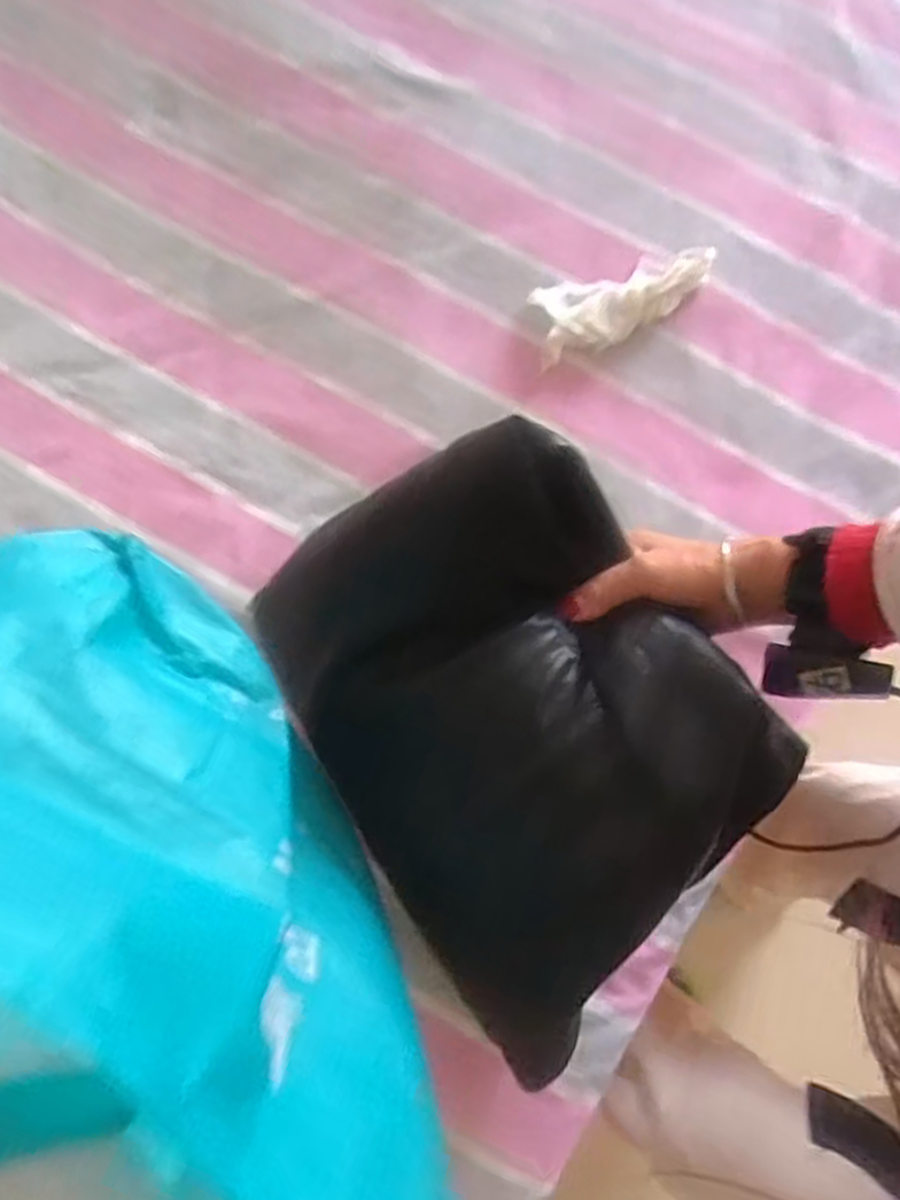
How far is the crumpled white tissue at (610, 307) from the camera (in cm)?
74.3
